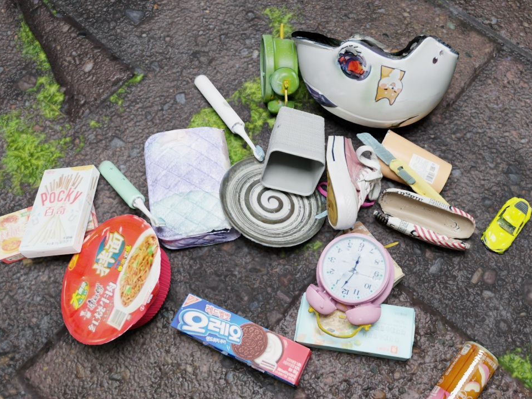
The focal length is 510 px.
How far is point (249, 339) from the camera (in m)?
0.732
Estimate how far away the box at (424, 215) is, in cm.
83.0
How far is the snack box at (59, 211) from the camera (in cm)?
80.8
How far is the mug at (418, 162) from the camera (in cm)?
85.8
